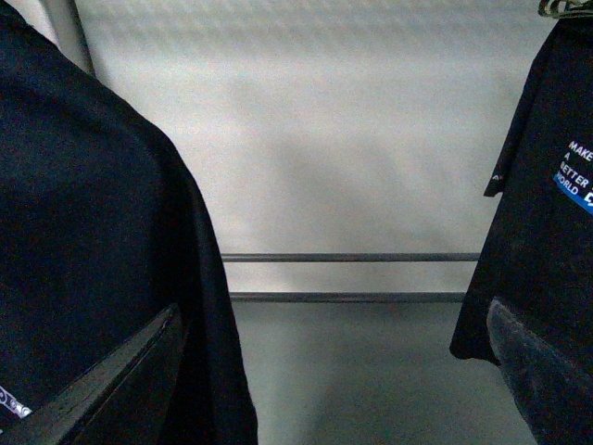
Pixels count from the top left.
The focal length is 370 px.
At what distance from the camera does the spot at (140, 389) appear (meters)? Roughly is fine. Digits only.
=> 0.08
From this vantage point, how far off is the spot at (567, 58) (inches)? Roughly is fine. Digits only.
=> 22
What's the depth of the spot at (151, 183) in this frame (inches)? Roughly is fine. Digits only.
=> 5
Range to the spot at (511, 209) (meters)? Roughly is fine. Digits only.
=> 0.69
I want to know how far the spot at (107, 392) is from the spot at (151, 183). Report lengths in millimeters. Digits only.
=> 75
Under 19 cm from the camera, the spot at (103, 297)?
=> yes
